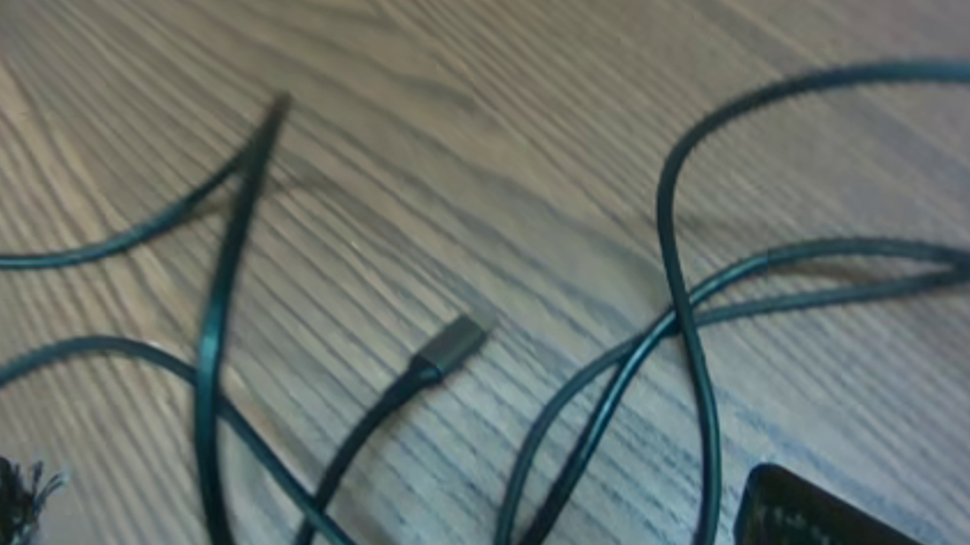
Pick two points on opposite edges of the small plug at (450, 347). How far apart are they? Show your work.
Actual span ≈ 2.4 cm
Opposite edges: (418, 376), (479, 323)
Apparent span = √((479 - 418)² + (376 - 323)²) = 81 px
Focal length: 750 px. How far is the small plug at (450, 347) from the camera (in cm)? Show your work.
Depth = focal length × actual span / apparent span = 750 × 2.4 / 81 = 22.2 cm
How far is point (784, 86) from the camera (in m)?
0.249
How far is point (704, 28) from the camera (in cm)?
26.2
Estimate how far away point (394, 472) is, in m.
0.214
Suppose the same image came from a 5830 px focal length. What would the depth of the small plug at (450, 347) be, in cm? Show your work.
Depth = focal length × actual span / apparent span = 5830 × 2.4 / 81 = 172.7 cm
